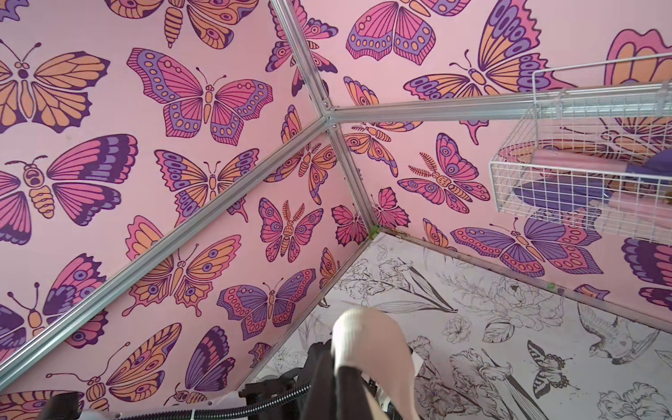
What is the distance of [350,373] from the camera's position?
0.273 feet

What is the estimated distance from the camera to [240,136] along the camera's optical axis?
28.22 inches

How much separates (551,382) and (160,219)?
797 mm

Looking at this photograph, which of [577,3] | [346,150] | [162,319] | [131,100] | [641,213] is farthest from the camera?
[346,150]

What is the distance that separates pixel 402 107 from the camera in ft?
2.09

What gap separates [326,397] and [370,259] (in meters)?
0.86

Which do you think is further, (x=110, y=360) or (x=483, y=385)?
(x=110, y=360)

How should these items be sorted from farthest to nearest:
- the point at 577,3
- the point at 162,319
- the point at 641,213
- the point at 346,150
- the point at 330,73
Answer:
the point at 346,150 → the point at 330,73 → the point at 162,319 → the point at 577,3 → the point at 641,213

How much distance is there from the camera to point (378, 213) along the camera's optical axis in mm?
1011

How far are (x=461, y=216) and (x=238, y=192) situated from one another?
54.5cm

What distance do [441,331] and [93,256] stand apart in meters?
0.72

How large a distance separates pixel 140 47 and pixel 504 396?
0.90 meters

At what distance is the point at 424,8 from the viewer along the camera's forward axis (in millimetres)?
509

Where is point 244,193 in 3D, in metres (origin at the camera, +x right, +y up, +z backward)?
(-0.220, 0.039, -0.717)

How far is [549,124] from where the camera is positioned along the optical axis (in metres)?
0.48

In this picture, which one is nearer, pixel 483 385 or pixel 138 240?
pixel 483 385

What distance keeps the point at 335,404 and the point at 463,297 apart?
71.8 centimetres

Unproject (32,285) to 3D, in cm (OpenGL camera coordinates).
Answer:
(-53.4, -12.3, -52.9)

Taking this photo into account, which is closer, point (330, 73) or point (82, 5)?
point (82, 5)

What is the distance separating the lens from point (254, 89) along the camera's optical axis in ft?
2.35

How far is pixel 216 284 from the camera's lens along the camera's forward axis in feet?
2.43

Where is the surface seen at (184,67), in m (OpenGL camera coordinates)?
(-0.317, 0.279, -0.615)

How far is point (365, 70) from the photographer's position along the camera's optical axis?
26.68 inches
